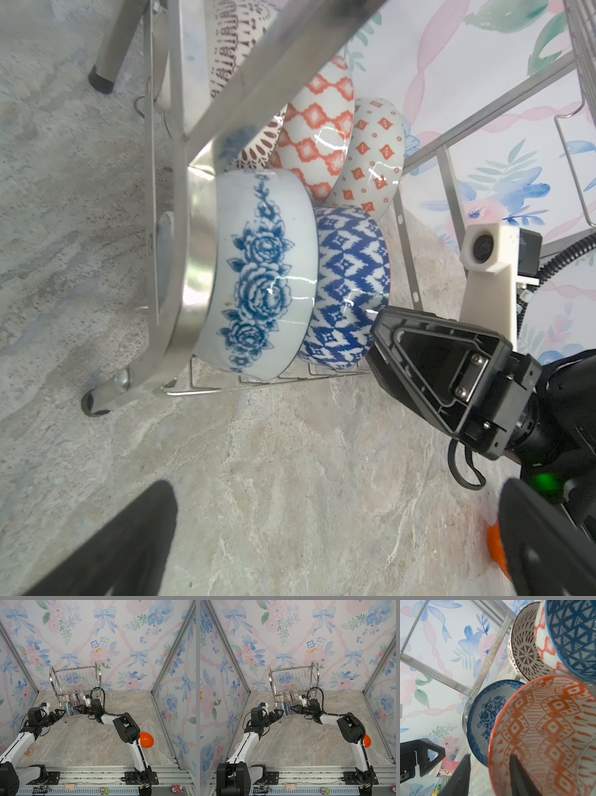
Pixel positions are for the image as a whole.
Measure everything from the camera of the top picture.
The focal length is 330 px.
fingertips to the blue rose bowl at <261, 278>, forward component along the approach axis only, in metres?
0.078 m.
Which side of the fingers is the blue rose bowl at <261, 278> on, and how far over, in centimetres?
Left by 3.3 cm.
